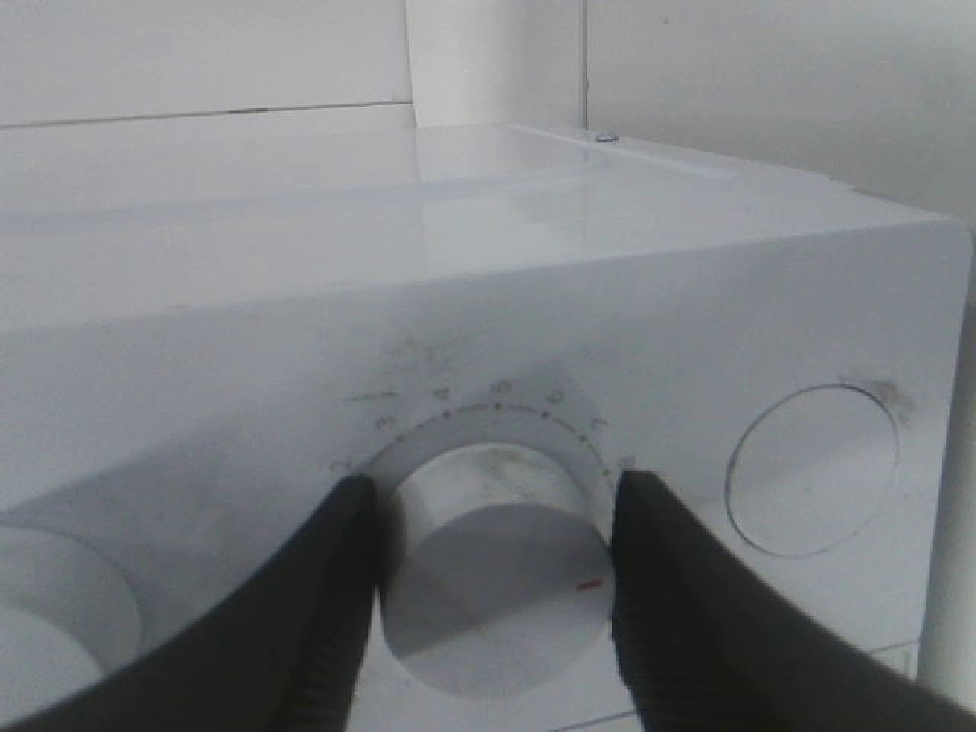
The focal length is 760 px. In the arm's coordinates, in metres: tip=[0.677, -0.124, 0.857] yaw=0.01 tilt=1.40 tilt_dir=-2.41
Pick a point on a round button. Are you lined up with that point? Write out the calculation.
Round button: pixel (809, 465)
Where the gripper would land, going straight down: (488, 533)
Gap right in the picture ≈ -0.001 m
Gap up in the picture ≈ -0.010 m, after correcting for the viewing angle (in raw pixels, the point is above the landing spot)
Picture right, in the arm's axes = (cos(yaw), sin(yaw)) = (cos(0.01), sin(0.01)) = (1.000, 0.010)
Picture up, in the arm's axes = (-sin(yaw), cos(yaw)) = (-0.010, 1.000)
Move = gap right × picture right + gap up × picture up = -0.001 × (1.000, 0.010) + (-0.010) × (-0.010, 1.000) = (-0.001, -0.010) m
New position = tip + move = (0.677, -0.124) + (-0.001, -0.010) = (0.676, -0.134) m
Length of the move = √((-0.001)² + (-0.010)²) = 0.010 m
Lined up (within 0.02 m)? 0.010 < 0.02, so yes
